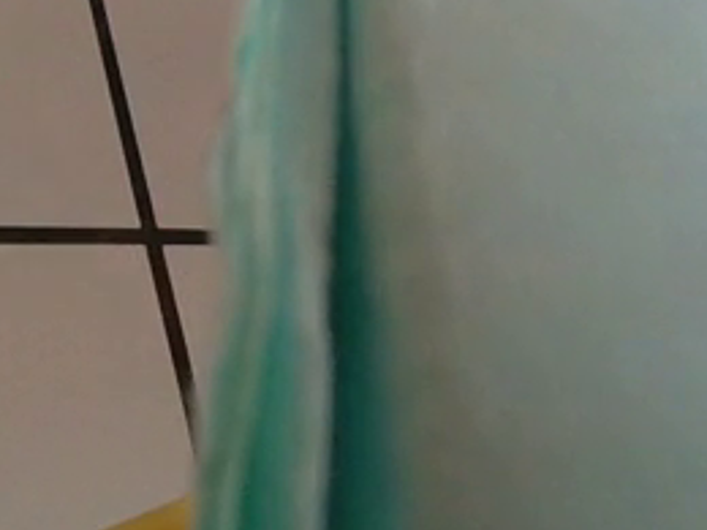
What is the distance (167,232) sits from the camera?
0.228 m

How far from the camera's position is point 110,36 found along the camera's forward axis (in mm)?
246

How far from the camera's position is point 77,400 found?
0.197m

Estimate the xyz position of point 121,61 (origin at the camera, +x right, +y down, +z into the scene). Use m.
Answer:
(-0.054, -0.047, 0.244)

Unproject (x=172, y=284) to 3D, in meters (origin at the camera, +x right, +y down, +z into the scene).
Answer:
(-0.037, 0.004, 0.221)

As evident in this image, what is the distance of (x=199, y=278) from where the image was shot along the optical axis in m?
0.226

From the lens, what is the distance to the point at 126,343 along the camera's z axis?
0.209m

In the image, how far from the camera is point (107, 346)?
206 millimetres

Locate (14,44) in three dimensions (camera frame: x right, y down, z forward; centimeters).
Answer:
(-7.5, -4.9, 23.0)

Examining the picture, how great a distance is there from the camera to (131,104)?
24.0 centimetres

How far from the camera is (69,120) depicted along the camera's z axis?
0.748ft

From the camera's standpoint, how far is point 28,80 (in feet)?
0.746
